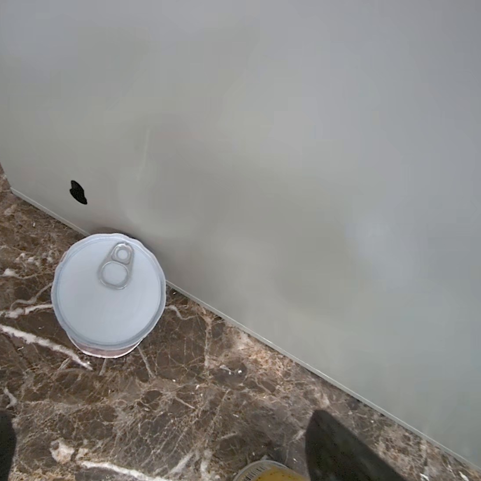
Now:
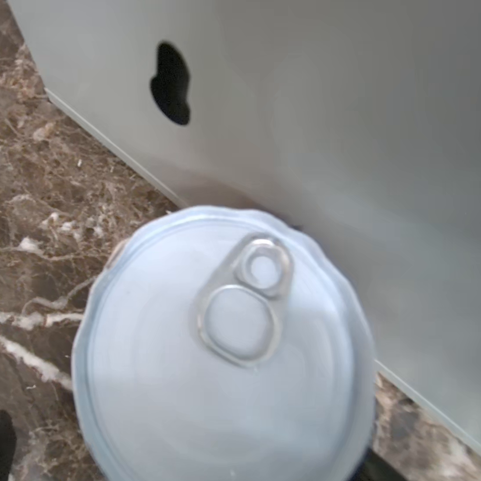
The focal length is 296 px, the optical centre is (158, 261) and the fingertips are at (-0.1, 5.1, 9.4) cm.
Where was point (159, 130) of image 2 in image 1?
[76, 206]
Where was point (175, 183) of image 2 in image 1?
[88, 228]
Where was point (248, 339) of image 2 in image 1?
[119, 280]
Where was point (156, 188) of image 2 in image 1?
[79, 232]
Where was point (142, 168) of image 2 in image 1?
[70, 223]
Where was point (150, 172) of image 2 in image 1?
[74, 224]
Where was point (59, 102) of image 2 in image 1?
[18, 193]
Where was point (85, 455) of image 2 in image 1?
[57, 377]
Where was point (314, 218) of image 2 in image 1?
[141, 233]
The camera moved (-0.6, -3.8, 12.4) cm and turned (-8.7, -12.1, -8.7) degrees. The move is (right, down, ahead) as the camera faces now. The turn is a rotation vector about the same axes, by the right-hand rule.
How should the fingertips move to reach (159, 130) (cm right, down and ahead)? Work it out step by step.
Same point in image 1: (76, 206)
Lens distortion: small
Without the rotation = (76, 206) rotated by (8.7, 12.1, 8.7) degrees = (151, 153)
Shift in y = 153 - 130 = 23 px
Pixels from centre = 153 - 261 = -108 px
Depth = (focal length · move down - pixels from centre · move ahead) / shift = (296 · (-3.8) - (-108) · 12.4) / 23 = (-1124.8 - (-1339.2)) / 23 = 214.4 / 23 = 9.3 cm
Right of the camera ≈ 0.0 cm
Down from the camera ≈ -3.9 cm
From the fingertips = (right, down, depth) - fingertips = (0.0, -3.9, 9.3) - (-0.1, 5.1, 9.4) = (0.1, -9.0, -0.1) cm
Would the fingertips close on that exact spot? no
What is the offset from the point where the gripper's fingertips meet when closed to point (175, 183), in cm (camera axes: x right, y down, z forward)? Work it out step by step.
Same point in image 1: (88, 228)
Lens distortion: small, but non-square pixels can throw off triangulation
Depth ≈ 12.4 cm
Right of the camera ≈ 0.7 cm
Down from the camera ≈ -3.0 cm
From the fingertips = (right, down, depth) - fingertips = (0.7, -3.0, 12.4) - (-0.1, 5.1, 9.4) = (0.8, -8.1, 3.0) cm
Would the fingertips close on that exact spot? no
